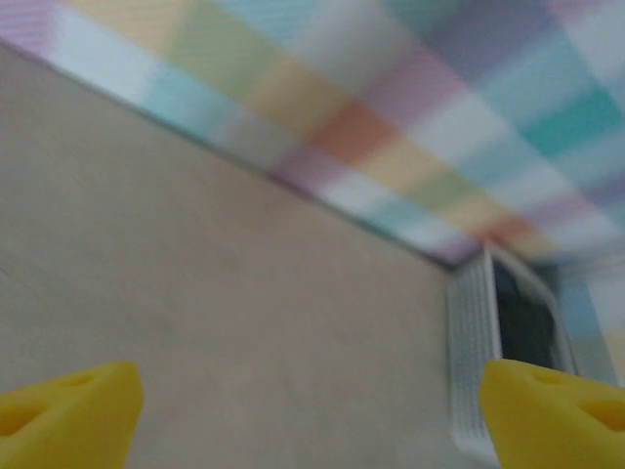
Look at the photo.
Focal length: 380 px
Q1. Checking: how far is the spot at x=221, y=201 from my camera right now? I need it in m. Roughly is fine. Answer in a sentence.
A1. The spot at x=221, y=201 lies at roughly 0.46 metres from the camera.

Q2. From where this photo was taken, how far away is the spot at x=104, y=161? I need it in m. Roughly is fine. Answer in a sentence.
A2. From the viewpoint of this photo, the spot at x=104, y=161 is 0.38 metres away.

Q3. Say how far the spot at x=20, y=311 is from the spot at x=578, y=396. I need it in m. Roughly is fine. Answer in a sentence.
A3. As the crow flies, the spot at x=20, y=311 to the spot at x=578, y=396 is 0.36 metres.

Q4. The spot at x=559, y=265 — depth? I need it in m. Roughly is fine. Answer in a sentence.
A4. The distance from the camera to the spot at x=559, y=265 comes out to 0.75 metres.

